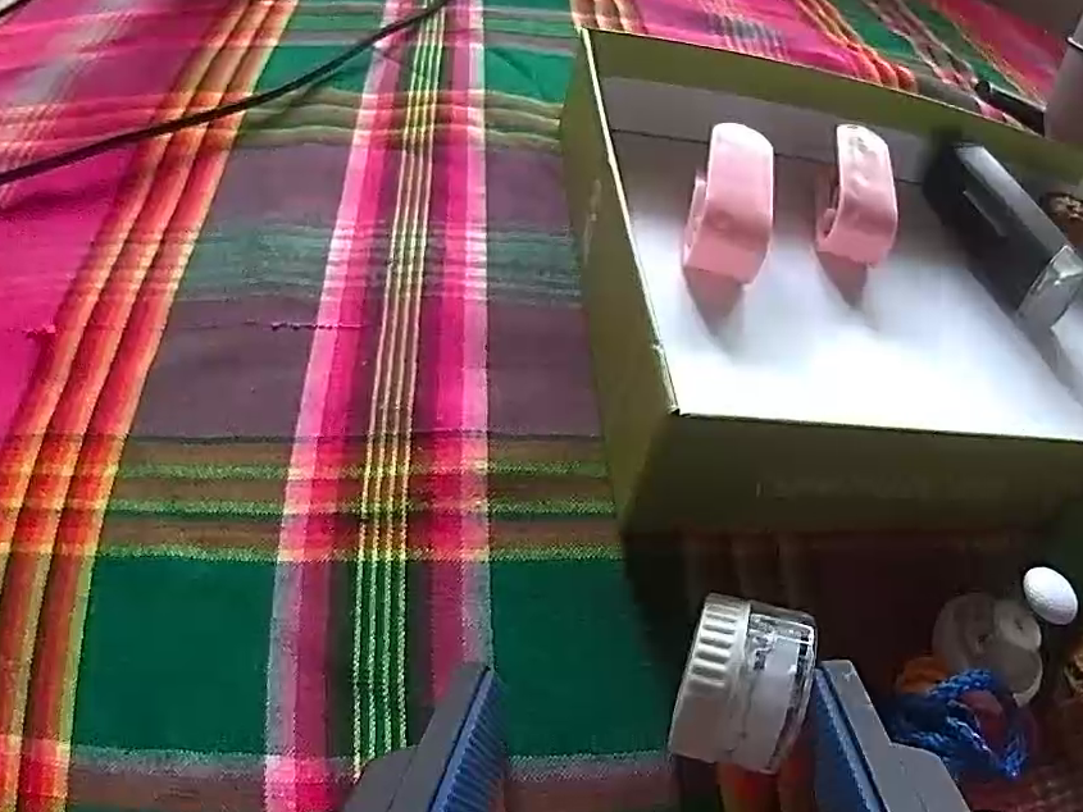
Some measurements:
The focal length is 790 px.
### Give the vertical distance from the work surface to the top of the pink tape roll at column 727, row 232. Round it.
Approx. 3 cm

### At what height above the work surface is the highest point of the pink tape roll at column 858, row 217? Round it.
Approx. 3 cm

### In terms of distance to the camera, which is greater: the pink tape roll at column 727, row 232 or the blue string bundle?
The pink tape roll

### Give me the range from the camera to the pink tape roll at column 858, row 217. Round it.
Approx. 20 cm

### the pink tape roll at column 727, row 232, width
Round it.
Approx. 2 cm

